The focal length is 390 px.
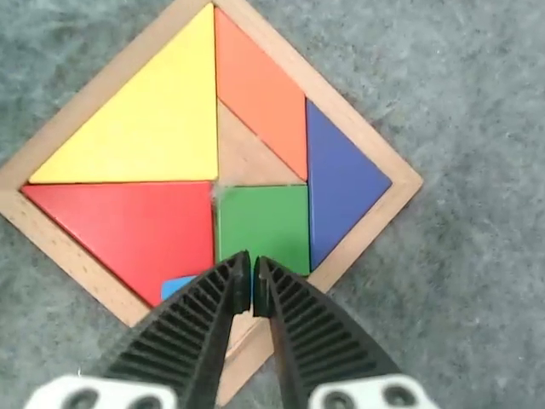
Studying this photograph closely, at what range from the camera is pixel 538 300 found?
0.177m

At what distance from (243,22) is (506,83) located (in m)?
0.122

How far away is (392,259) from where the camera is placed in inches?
6.72

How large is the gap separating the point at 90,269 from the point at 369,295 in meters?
0.116

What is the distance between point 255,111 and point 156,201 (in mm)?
56

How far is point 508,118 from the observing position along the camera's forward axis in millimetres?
178

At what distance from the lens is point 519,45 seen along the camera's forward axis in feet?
0.588

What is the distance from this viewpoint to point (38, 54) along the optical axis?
6.28 inches

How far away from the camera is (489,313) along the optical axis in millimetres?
174

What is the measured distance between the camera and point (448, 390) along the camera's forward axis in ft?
0.563

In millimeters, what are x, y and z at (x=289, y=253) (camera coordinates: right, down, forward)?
(9, 22, 160)

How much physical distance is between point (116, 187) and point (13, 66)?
0.065 m

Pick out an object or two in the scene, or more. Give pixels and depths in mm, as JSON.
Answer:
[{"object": "yellow triangle", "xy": [149, 119], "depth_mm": 159}, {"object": "orange parallelogram", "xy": [261, 89], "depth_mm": 163}, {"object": "green square", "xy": [262, 223], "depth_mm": 159}, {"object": "square wooden tray", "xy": [398, 183], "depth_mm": 167}, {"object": "red triangle", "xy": [128, 231], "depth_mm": 156}, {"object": "blue triangle", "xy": [341, 183], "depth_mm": 165}]

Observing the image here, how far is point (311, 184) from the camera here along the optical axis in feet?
0.536

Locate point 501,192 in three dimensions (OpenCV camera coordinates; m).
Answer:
(0.106, -0.003, 0.176)
